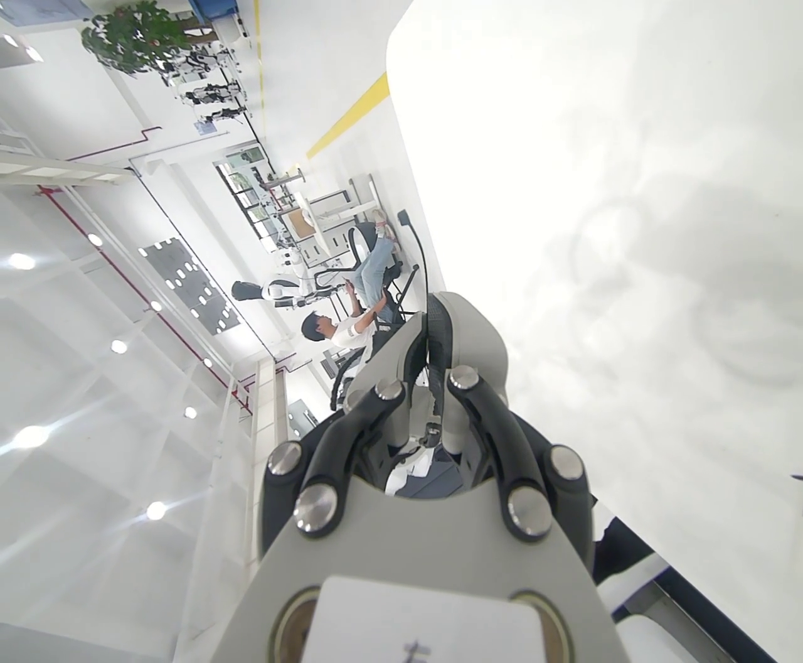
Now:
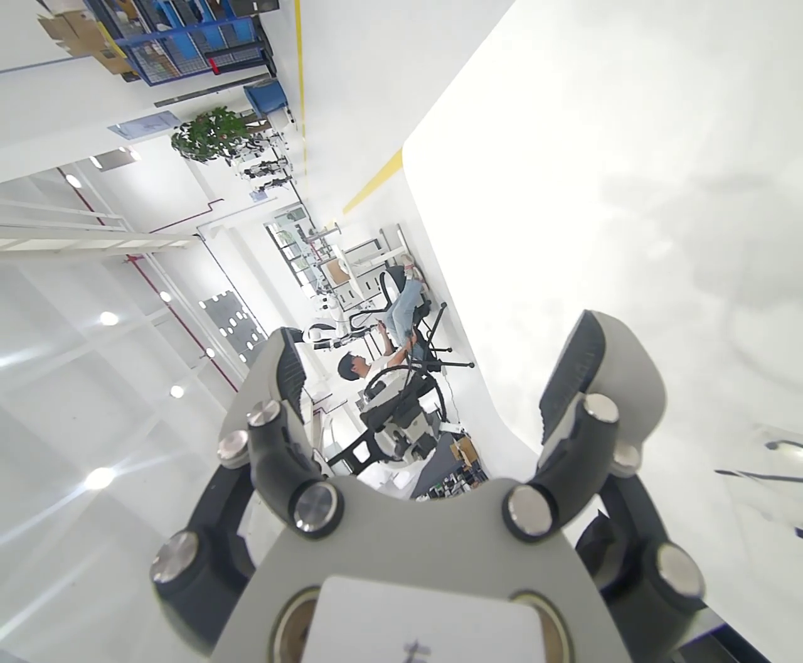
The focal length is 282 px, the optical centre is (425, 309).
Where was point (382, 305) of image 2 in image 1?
[351, 264]
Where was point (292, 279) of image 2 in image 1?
[249, 230]
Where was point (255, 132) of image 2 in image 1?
[197, 43]
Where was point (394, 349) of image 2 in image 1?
[362, 310]
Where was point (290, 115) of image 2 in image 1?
[241, 27]
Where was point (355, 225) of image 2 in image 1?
[321, 173]
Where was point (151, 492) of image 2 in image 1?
[97, 450]
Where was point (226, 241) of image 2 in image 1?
[168, 179]
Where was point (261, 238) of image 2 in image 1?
[210, 180]
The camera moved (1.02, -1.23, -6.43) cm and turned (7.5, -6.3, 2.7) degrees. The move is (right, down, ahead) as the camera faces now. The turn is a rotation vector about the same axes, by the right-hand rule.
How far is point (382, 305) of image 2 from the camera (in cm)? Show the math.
Match in image 1: (351, 264)
Lens distortion: small
With the camera's turn undone = (351, 264) rotated by (-7.5, 6.3, -2.7) degrees = (383, 305)
Disparity in x = 383 - 382 = 1 px, too small to triangulate
Depth ≈ 334.1 cm
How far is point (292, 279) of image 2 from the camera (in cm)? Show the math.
Match in image 1: (249, 230)
Lens distortion: small
With the camera's turn undone = (249, 230) rotated by (-7.5, 6.3, -2.7) degrees = (291, 279)
Disparity in x = 291 - 292 = -1 px, too small to triangulate
Depth ≈ 603.6 cm
